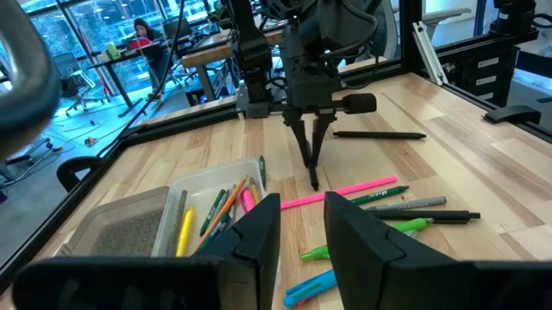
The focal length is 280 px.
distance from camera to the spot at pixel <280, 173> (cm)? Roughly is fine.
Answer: 44 cm
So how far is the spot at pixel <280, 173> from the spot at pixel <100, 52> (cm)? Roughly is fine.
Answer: 450 cm
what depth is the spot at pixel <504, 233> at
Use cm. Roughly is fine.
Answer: 26 cm
